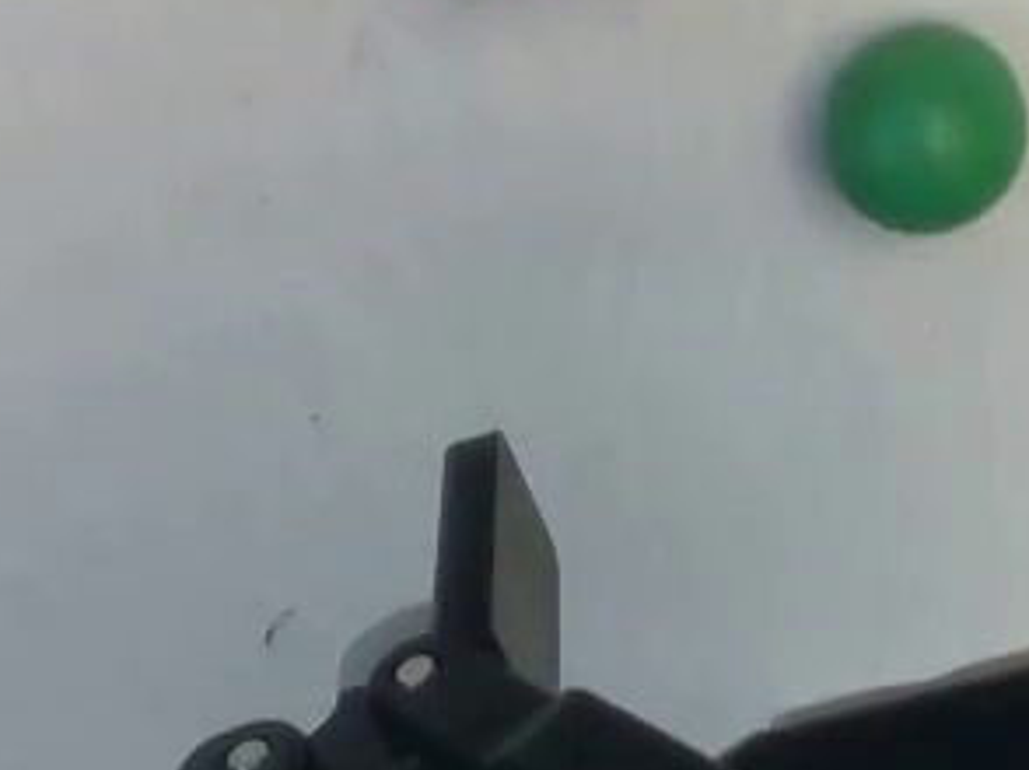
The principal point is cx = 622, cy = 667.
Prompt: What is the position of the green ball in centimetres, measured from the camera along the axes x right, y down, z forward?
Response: (6.3, -11.2, 44.3)

